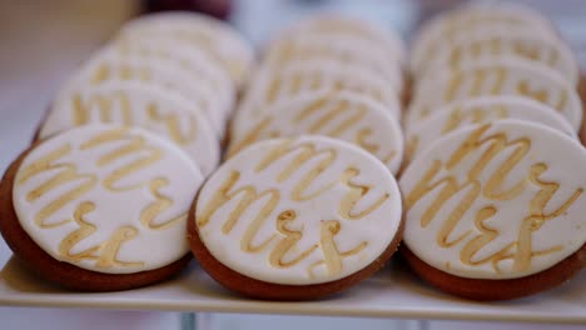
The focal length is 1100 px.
How far is pixel (x=207, y=150) from where the picture was taken? (Unit: cm) A rough figure will do. Digits only.
Answer: 39
Who's closer to the camera, pixel (x=525, y=80) or pixel (x=450, y=173)?
Answer: pixel (x=450, y=173)
How far from the camera would you say the round cookie near (x=296, y=218) is? (Unit: cm) A rough figure will do. Digits only.
Answer: 33
Based on this photo, what's the distance between pixel (x=450, y=173) and the round cookie near (x=296, y=218)? (Unit: cm) A rough figure will do. Digits only.
Answer: 5
What's the depth of pixel (x=501, y=128) in this frame? (Unit: cm) A rough figure will do. Digits only.
Answer: 35
